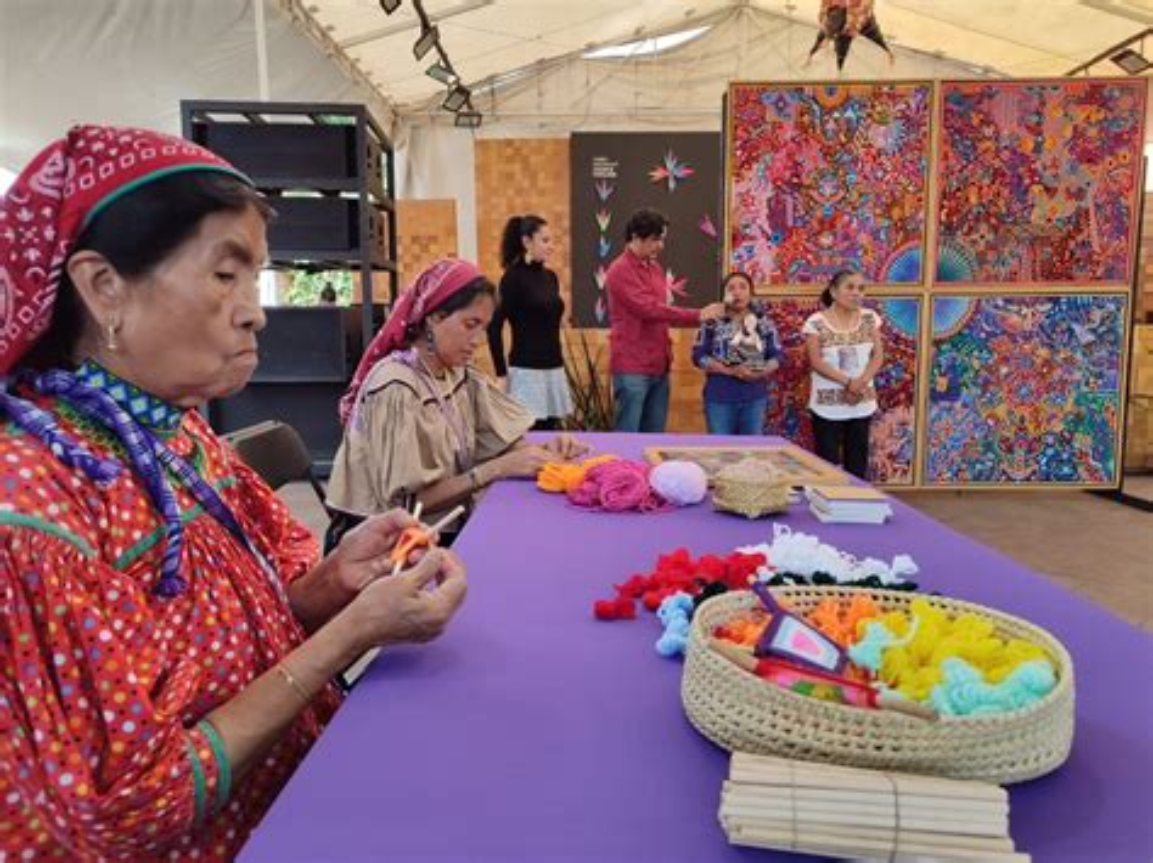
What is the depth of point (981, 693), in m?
0.781
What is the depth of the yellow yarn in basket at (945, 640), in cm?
86.5
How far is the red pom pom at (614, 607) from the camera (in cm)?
118.6
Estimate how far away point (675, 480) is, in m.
1.862
